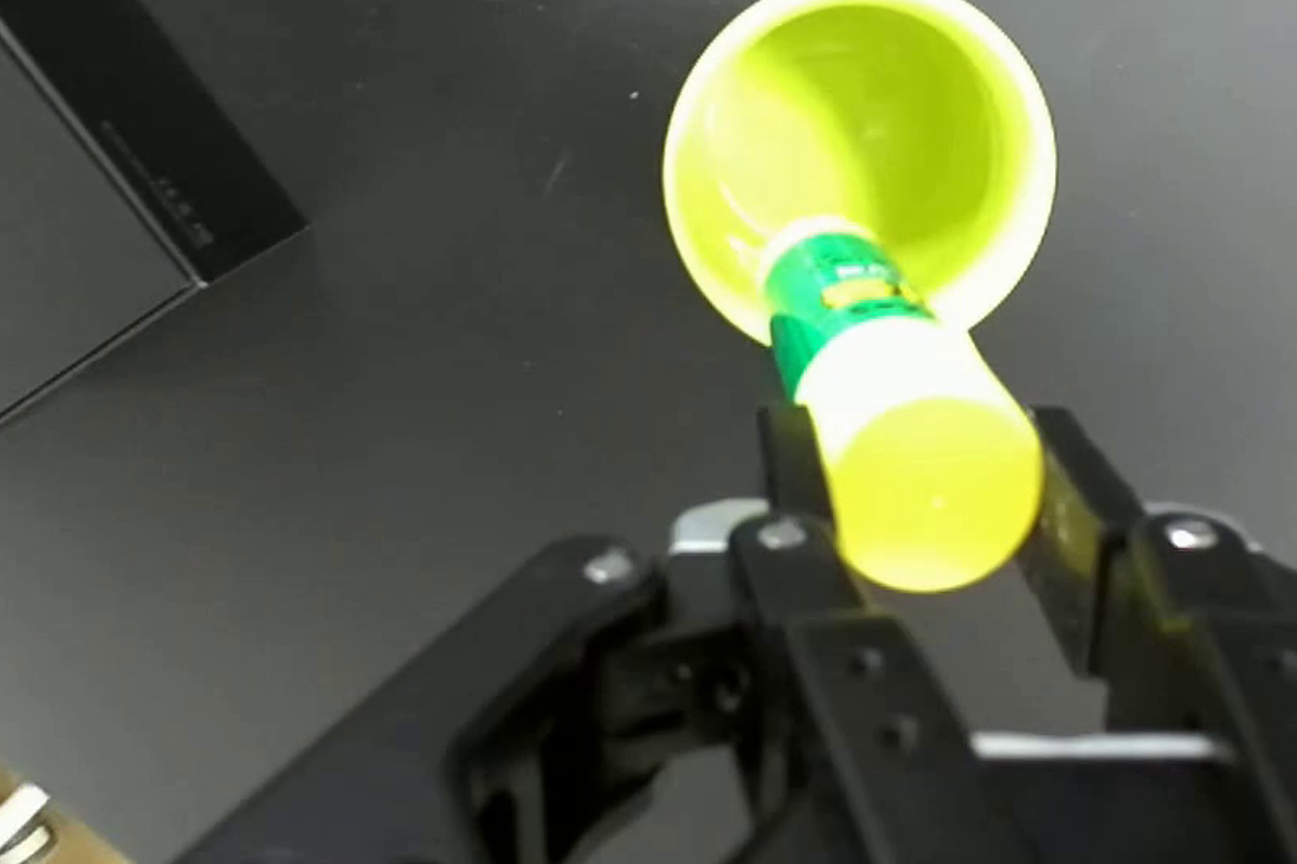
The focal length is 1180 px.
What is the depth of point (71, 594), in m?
0.415
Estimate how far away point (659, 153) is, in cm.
36.0
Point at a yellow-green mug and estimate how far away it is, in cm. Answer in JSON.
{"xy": [857, 160], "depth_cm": 33.8}
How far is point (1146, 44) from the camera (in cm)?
34.6
